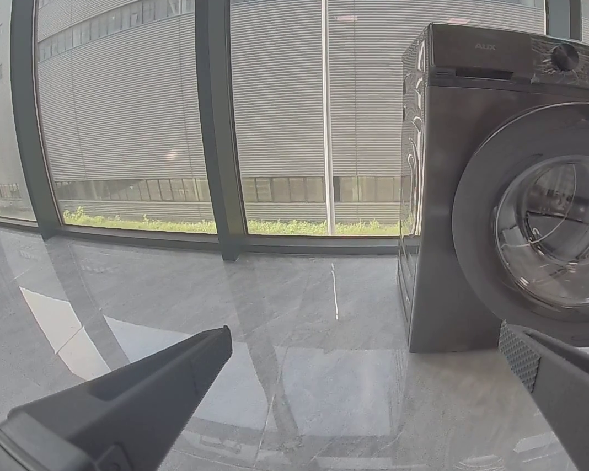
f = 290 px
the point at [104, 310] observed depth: 42.1 in.
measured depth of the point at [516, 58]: 14.2 in.
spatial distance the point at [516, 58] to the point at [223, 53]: 42.5 in.
